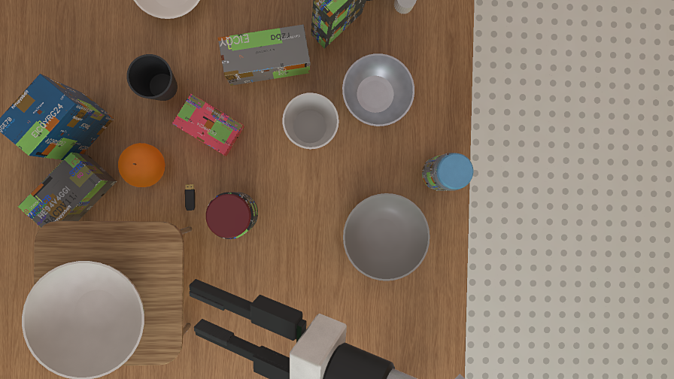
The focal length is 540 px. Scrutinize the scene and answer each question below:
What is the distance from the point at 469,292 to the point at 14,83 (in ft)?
5.038

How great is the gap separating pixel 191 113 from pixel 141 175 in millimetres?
133

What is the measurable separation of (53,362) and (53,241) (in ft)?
0.547

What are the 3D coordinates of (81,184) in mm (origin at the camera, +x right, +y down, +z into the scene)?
(-405, -8, 853)

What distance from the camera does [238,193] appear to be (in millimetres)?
847

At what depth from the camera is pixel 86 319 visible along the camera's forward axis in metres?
0.773

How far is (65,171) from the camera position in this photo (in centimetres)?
85.1

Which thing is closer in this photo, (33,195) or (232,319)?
(33,195)

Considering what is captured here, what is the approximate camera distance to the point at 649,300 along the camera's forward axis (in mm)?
1968

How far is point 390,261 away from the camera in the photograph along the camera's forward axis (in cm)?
94.8

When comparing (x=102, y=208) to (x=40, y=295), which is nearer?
(x=40, y=295)

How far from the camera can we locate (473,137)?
75.82 inches

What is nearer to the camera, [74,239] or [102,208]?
[74,239]

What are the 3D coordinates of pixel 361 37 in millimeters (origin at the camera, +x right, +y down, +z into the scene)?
(43, -270, 956)

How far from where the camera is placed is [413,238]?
0.946 metres

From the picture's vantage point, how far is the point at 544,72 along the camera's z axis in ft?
6.380

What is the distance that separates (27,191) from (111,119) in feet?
0.620
